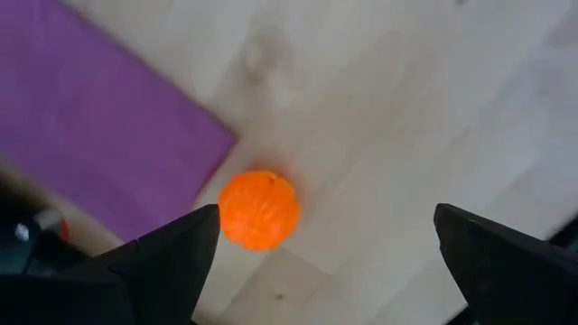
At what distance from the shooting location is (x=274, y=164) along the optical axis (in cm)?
20.4

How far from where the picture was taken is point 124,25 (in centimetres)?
18.3

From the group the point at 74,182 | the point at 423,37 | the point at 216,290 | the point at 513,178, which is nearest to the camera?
the point at 423,37

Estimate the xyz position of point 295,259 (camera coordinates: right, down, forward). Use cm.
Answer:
(0.3, 7.3, 22.6)

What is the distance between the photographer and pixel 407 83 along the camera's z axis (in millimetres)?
181

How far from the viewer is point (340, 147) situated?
0.645ft

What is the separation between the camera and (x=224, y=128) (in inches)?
7.75

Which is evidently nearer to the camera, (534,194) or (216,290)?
(534,194)

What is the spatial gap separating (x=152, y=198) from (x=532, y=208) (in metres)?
0.266

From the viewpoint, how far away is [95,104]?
0.630ft

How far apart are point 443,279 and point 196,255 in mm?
74

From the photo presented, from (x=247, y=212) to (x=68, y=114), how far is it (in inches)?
5.52

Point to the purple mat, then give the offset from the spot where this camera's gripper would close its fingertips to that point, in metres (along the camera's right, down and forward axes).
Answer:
(100,135), offset (-0.141, -0.039, 0.089)

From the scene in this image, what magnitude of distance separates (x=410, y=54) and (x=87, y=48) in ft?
0.660

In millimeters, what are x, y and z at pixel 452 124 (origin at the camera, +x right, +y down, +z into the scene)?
(103, -27, 186)

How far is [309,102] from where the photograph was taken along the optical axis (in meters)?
0.189

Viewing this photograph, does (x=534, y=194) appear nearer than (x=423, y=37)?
No

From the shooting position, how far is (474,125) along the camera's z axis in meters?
0.185
